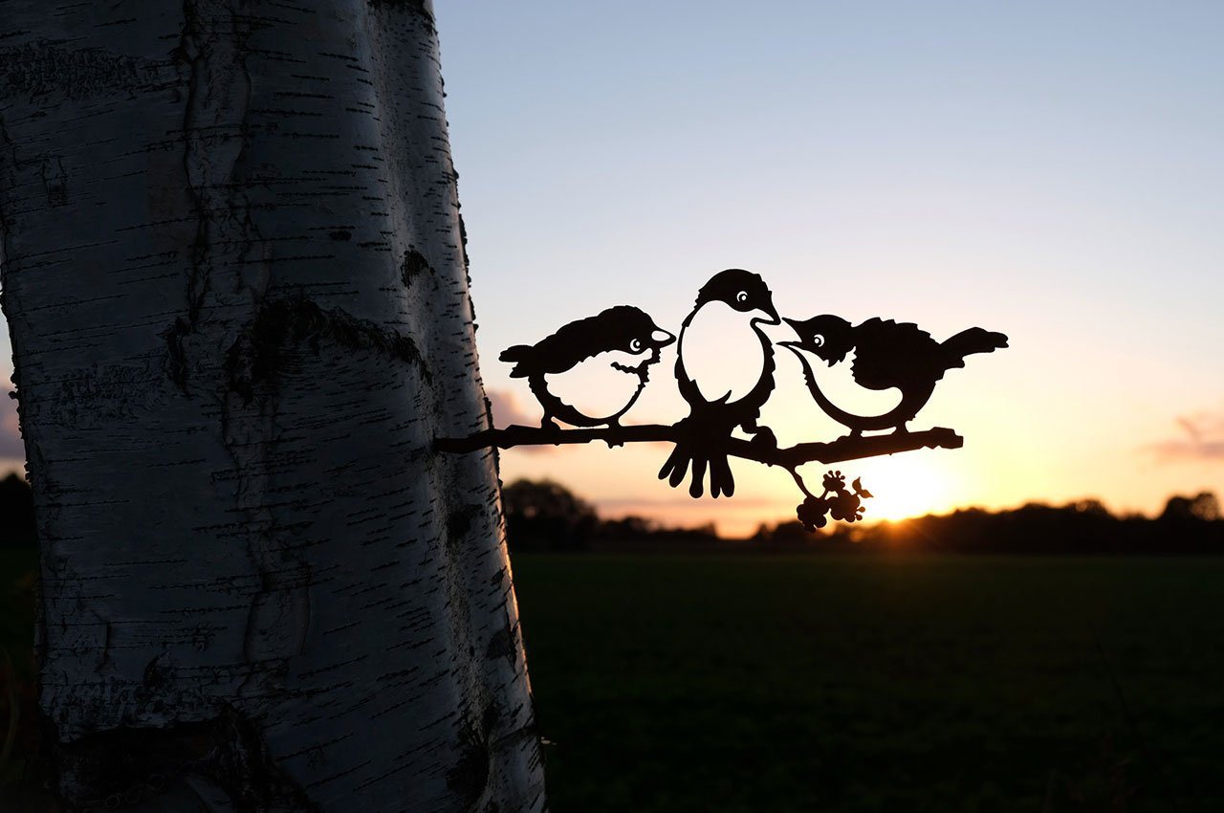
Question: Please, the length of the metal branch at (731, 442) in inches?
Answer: Approx. 11.2 inches.

